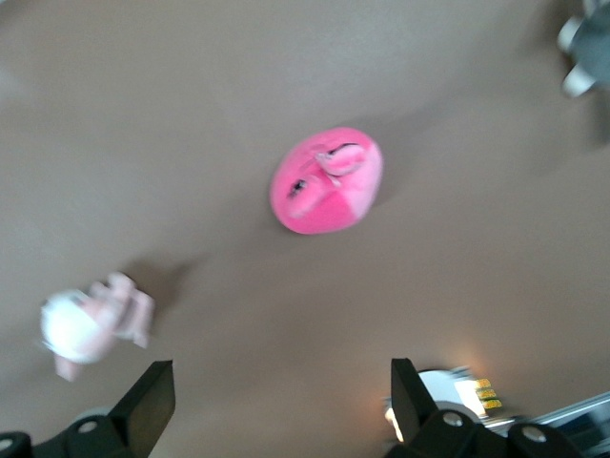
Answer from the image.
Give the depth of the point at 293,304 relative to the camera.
Roughly 730 mm.
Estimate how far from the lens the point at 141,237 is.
Depth: 697 mm.
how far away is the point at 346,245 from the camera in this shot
I'd say 690 mm.
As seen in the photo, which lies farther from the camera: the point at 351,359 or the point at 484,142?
The point at 351,359 is the more distant one.
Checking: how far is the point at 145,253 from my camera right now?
706 mm or so.
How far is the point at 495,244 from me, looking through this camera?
It's 678 mm away.
